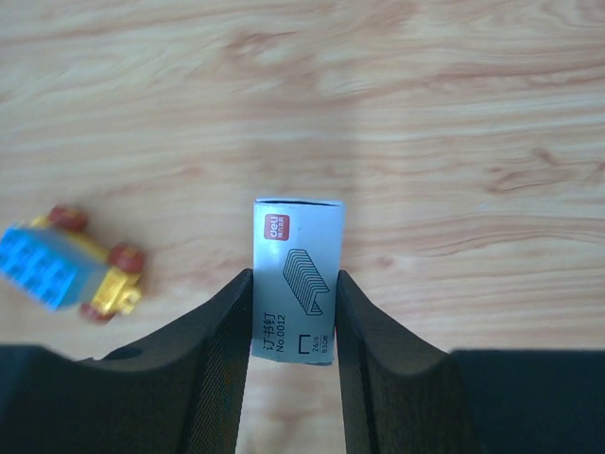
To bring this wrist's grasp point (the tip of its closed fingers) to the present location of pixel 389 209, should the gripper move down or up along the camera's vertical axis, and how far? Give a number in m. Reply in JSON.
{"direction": "up", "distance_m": 0.032}

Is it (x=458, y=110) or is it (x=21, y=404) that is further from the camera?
(x=458, y=110)

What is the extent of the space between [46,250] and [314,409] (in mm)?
232

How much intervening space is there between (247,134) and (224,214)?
0.224 feet

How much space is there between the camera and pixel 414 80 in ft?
1.03

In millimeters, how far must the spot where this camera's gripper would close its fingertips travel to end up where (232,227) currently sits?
197

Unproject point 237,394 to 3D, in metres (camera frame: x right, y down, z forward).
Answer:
(-0.017, 0.045, 0.109)

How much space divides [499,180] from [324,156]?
135 mm

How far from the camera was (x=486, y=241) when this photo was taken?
0.997ft

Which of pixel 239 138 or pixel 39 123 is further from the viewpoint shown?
pixel 39 123

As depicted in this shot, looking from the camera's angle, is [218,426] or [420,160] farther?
[420,160]

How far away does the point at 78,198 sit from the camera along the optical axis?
0.36m

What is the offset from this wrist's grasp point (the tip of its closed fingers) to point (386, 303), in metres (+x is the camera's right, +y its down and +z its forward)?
(0.068, 0.040, 0.166)

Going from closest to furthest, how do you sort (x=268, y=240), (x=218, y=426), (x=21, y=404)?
(x=21, y=404) < (x=218, y=426) < (x=268, y=240)

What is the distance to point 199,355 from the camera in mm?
75

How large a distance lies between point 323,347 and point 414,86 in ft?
0.81

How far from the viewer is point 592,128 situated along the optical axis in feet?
0.96

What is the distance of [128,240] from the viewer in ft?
1.15

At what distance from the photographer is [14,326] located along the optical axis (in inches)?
14.52

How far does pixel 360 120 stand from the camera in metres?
0.32

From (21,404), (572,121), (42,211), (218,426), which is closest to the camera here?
(21,404)

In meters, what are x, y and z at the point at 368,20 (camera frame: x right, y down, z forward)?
(0.053, -0.165, 0.322)

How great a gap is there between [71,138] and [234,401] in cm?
34.3

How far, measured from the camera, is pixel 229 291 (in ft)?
0.38

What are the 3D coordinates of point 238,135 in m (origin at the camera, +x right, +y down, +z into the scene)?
(-0.053, -0.076, 0.338)

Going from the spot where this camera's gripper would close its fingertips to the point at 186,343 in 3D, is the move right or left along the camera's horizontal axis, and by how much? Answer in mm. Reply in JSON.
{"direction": "left", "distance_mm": 20}
